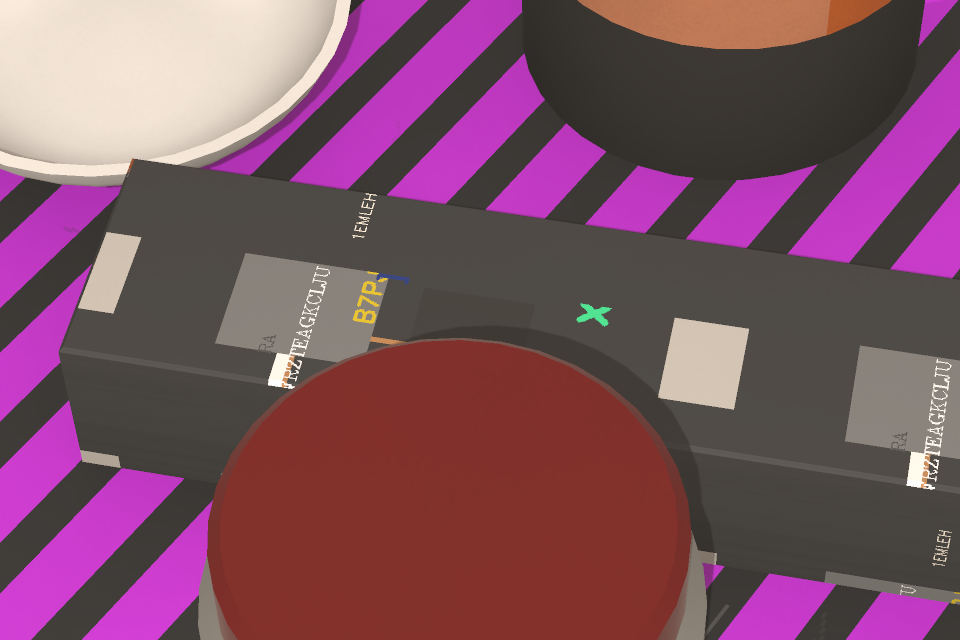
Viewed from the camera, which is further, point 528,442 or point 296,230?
point 296,230

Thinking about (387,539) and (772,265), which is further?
(772,265)

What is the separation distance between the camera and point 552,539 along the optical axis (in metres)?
0.40

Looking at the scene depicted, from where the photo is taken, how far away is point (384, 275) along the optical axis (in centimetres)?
53.3

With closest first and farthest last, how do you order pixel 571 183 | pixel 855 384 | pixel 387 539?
pixel 387 539 < pixel 855 384 < pixel 571 183

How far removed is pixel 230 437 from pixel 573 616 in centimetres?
15.5

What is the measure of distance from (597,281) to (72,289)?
0.12 m

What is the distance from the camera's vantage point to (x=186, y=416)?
0.53 m

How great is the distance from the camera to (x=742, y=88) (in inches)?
22.57

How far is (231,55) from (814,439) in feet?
0.58

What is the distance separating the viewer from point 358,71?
617mm

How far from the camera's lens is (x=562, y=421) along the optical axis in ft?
1.36

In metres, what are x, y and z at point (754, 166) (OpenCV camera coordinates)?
(0.058, -0.033, 0.592)

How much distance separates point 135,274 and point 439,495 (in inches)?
5.73

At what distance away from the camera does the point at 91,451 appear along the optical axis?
21.57 inches

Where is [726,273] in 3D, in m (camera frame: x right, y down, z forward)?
(0.047, -0.009, 0.532)

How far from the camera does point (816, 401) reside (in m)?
0.51

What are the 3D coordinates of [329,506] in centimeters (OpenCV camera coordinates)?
(-2.2, 2.7, 40.5)

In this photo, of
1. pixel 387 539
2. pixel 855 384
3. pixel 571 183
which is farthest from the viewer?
pixel 571 183

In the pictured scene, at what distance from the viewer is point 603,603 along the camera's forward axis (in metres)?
0.39

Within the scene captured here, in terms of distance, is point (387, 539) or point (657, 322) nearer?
point (387, 539)

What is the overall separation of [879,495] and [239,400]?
120 mm
